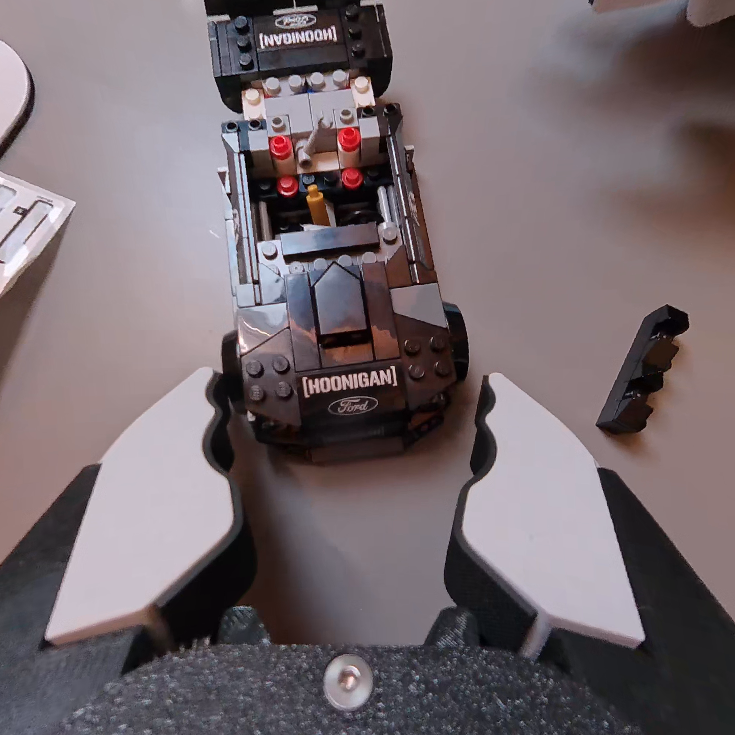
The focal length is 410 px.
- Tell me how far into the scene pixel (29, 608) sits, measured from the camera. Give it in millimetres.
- Roughly 56 mm from the viewpoint.
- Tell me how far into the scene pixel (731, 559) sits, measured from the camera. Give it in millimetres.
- Roughly 138 mm from the viewpoint.
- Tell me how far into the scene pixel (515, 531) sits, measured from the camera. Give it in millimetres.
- Roughly 71 mm from the viewpoint.
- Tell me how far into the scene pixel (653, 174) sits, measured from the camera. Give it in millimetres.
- Roughly 180 mm from the viewpoint.
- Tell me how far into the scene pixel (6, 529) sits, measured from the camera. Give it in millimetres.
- Roughly 132 mm from the viewpoint.
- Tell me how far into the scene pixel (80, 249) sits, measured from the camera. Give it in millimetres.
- Roughly 162 mm from the viewpoint.
